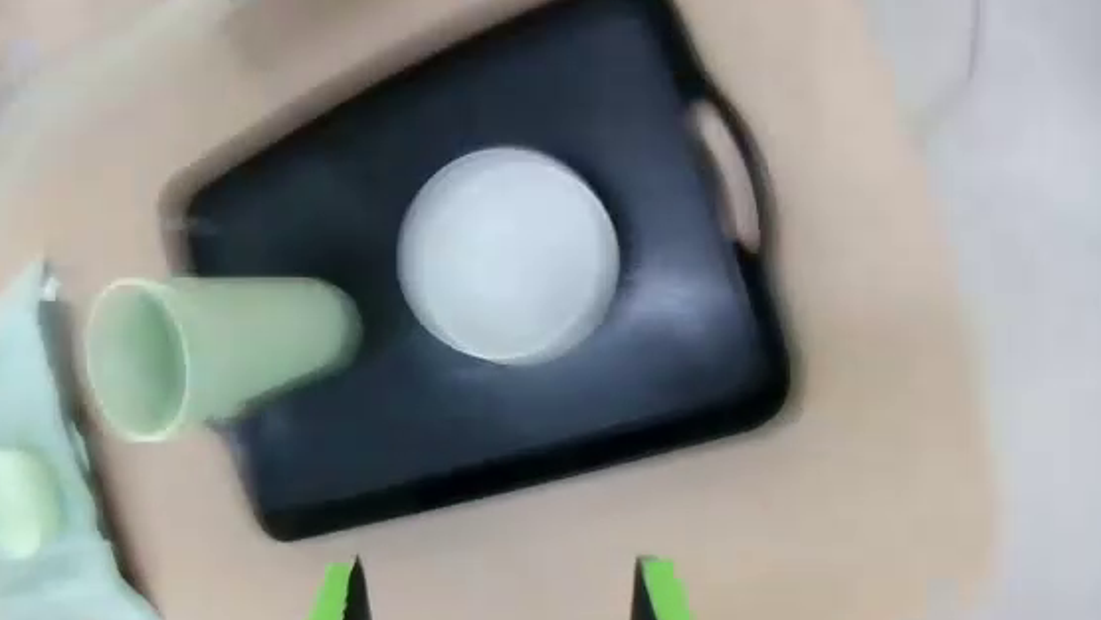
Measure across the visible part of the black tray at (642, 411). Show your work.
Actual size ≈ 28.1 cm
Edges: (429, 57), (539, 483)
Size in the image = √((539 − 429)² + (483 − 57)²) = 440 px
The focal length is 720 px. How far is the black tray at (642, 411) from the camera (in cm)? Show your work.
Distance from the camera = focal length × actual size / size in the image = 720 × 28.1 / 440 = 46.0 cm
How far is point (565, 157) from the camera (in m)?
0.411
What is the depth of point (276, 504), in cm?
53.2
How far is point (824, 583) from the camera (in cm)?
40.3
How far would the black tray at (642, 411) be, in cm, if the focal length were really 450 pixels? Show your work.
Distance from the camera = focal length × actual size / size in the image = 450 × 28.1 / 440 = 28.7 cm
